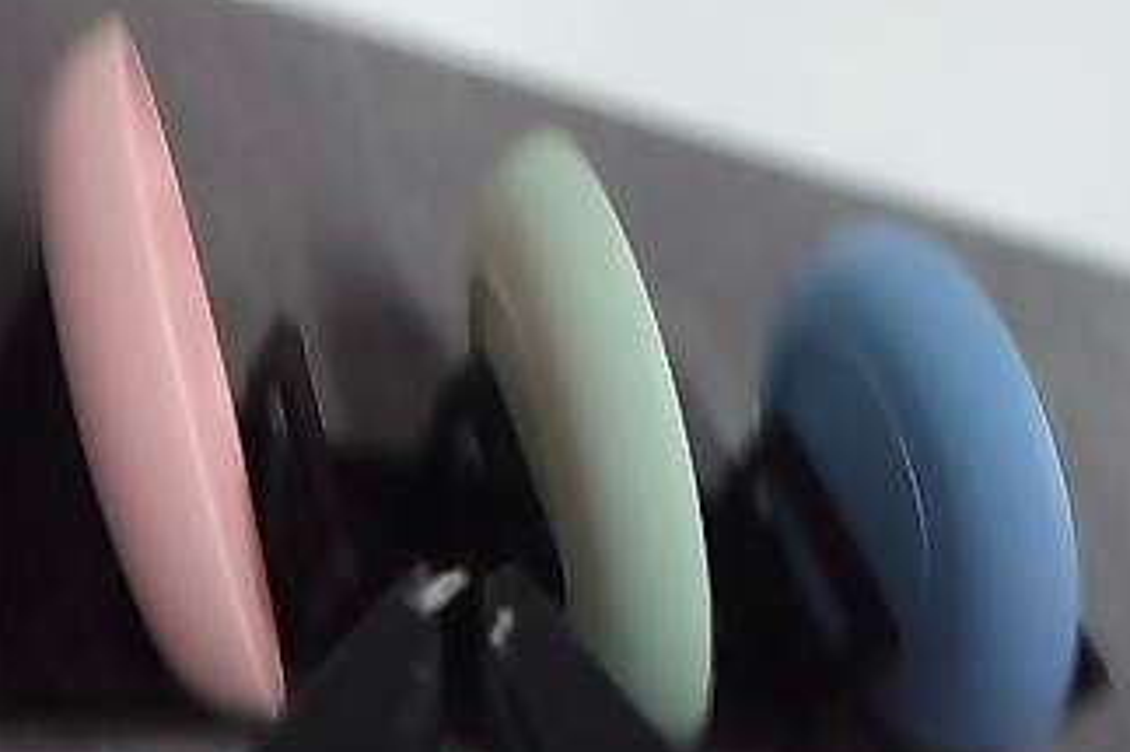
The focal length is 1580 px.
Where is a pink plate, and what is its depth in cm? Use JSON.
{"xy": [145, 365], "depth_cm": 35.1}
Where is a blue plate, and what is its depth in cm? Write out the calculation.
Location: (900, 382)
Edges: (845, 237), (1024, 749)
Span in pixels = sqrt((1024 - 845)**2 + (749 - 237)**2) = 542 px
Actual span ~ 17.8 cm
Depth = focal length * actual span / span in pixels = 1580 * 17.8 / 542 = 51.9 cm
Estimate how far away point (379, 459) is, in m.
0.582
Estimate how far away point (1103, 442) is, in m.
0.932
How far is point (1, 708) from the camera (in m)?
0.435
